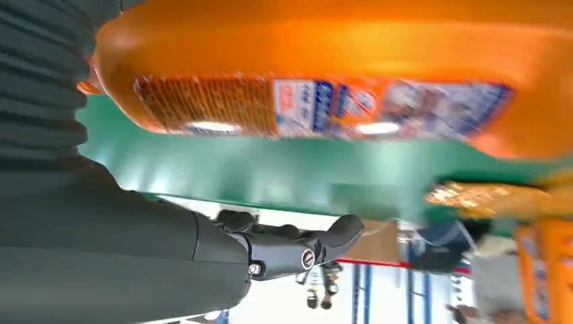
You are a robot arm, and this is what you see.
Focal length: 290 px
[request] Is the point at 325,222 less than 1.5 m from the camera? True or false?
[reply] True
[request] distance the point at 465,180 and the point at 325,222
Measure in metres. Leave out the unit.
[reply] 0.546
[request] What depth would a depth sensor at the camera report for the point at 465,180 (metres)? Leave out the unit.
[reply] 0.387
